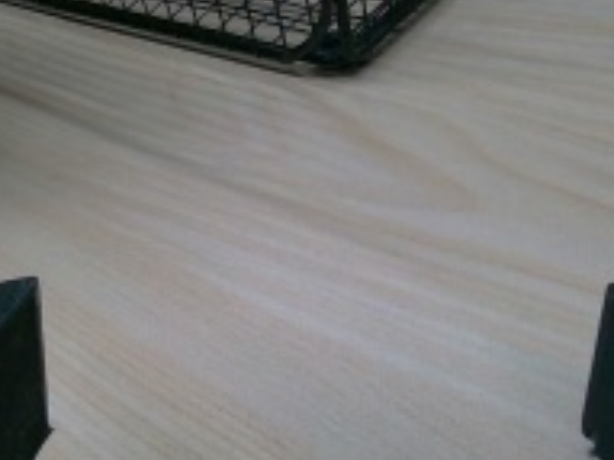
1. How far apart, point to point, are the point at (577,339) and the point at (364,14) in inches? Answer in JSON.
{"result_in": 5.1}
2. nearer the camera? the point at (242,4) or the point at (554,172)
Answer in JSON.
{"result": "point at (554,172)"}
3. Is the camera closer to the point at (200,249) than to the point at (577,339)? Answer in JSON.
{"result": false}
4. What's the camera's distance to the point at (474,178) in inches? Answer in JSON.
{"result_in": 7.1}
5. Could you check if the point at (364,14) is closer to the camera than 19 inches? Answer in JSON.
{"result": true}
